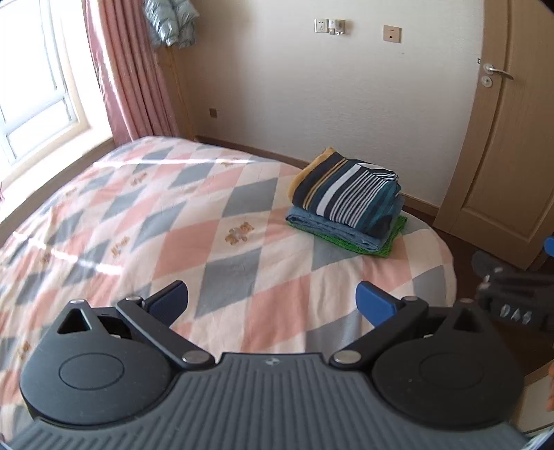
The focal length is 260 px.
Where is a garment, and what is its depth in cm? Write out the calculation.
Pixel: (353, 192)
Endpoints: (300, 172), (390, 207)
Apparent size = sqrt((390 - 300)^2 + (207 - 172)^2) = 97 px
Real size ≈ 23.1 cm
Distance from the camera = focal length * real size / apparent size = 260 * 23.1 / 97 = 61.9 cm
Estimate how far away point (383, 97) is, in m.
1.23
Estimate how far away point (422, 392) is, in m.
0.04
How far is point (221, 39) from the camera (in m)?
1.47
